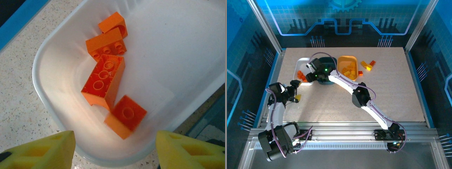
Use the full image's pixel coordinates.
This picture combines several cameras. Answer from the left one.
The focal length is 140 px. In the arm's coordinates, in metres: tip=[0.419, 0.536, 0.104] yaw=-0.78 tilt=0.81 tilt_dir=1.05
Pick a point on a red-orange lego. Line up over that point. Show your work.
Red-orange lego: at (125, 116)
Going straight down, the gripper lands at: (129, 134)
Gap right in the picture ~ -0.003 m
Gap up in the picture ~ 0.019 m
Picture right, in the arm's axes = (cos(yaw), sin(yaw)) = (cos(-0.78), sin(-0.78)) = (0.711, -0.703)
Picture up, in the arm's axes = (-sin(yaw), cos(yaw)) = (0.703, 0.711)
Move = gap right * picture right + gap up * picture up = -0.003 * (0.711, -0.703) + 0.019 * (0.703, 0.711) = (0.011, 0.016) m
Target = tip + move = (0.419, 0.536) + (0.011, 0.016) = (0.430, 0.552) m
Distance to move = sqrt(0.011**2 + 0.016**2) = 0.019 m
Already lined up (within 0.02 m)? 0.019 < 0.02, so yes
